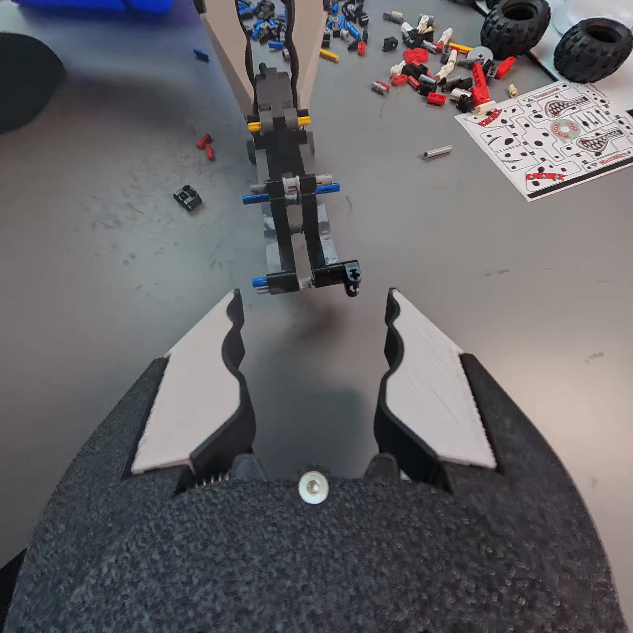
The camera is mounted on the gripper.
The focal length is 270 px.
In camera coordinates, the grey tube at pixel (437, 151) has a depth of 0.221m.
In camera coordinates, the sticker sheet at pixel (555, 137) has a depth of 0.229m.
In camera coordinates, point (373, 221) has a depth of 0.204m.
